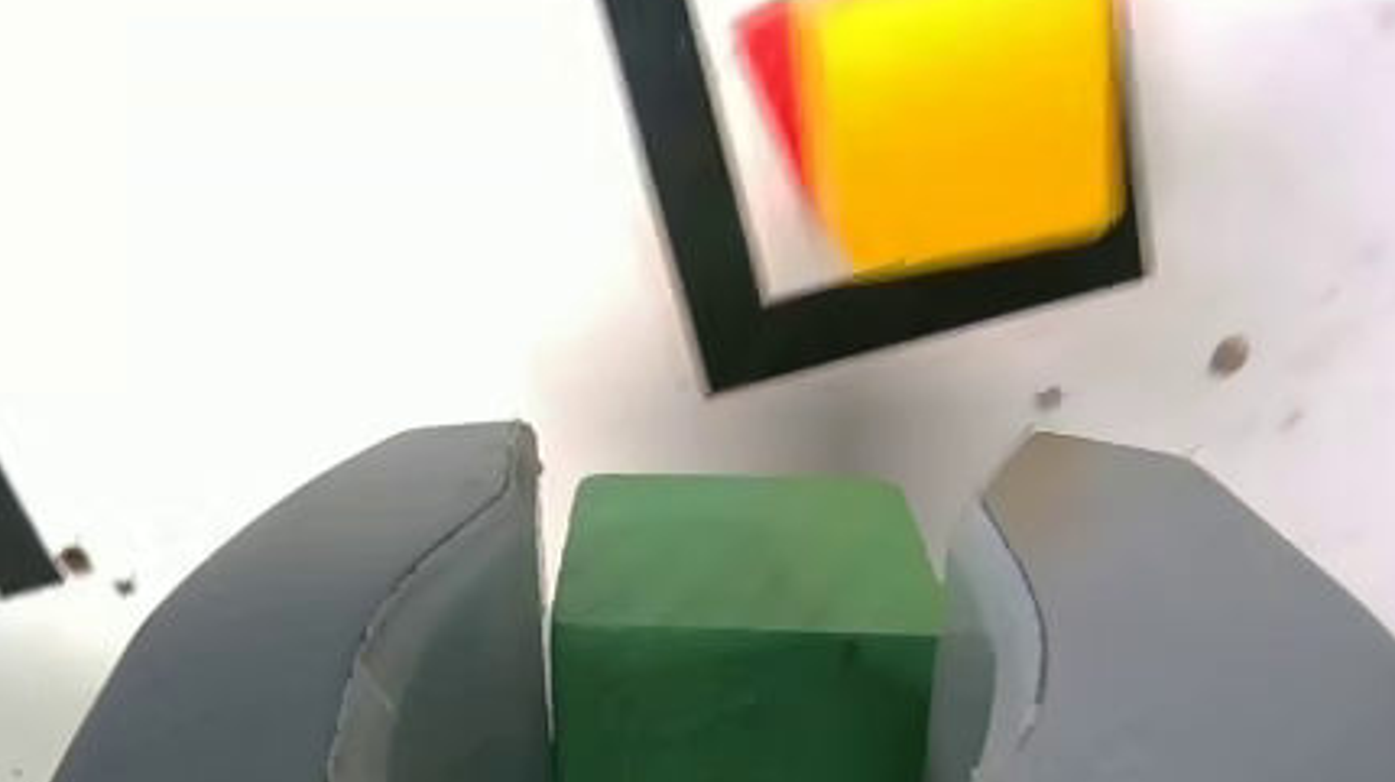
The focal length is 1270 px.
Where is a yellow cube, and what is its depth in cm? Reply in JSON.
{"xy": [955, 85], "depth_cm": 18.0}
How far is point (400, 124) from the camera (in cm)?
26.7
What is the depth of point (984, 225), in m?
0.19
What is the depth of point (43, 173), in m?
0.28
